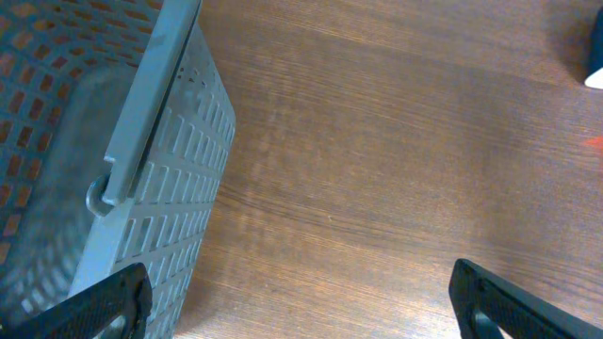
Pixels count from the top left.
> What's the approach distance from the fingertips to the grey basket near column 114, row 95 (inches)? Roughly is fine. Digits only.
14
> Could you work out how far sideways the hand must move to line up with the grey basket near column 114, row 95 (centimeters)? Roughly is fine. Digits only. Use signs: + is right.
-26
